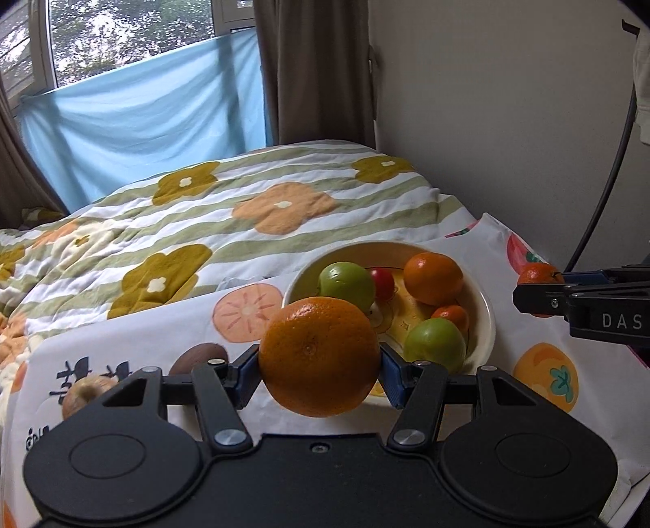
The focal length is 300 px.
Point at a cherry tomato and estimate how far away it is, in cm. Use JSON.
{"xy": [383, 283], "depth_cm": 30.7}
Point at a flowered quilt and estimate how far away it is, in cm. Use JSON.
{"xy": [244, 211], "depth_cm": 84.9}
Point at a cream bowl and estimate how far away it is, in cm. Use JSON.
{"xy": [486, 321], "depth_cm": 25.5}
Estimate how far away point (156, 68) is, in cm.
102.0
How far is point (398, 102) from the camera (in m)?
1.131
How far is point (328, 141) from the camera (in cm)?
128.2
